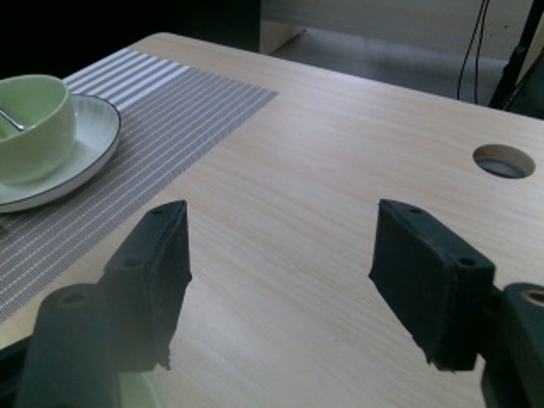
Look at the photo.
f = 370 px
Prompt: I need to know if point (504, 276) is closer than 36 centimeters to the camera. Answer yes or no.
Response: Yes.

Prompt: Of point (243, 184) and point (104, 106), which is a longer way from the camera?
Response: Point (104, 106).

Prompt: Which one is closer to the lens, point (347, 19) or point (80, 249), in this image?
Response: Point (80, 249).

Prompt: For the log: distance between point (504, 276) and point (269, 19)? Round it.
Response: Approximately 174 centimeters.

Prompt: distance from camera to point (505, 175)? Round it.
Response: Approximately 33 centimeters.

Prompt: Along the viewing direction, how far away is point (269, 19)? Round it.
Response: Approximately 173 centimeters.

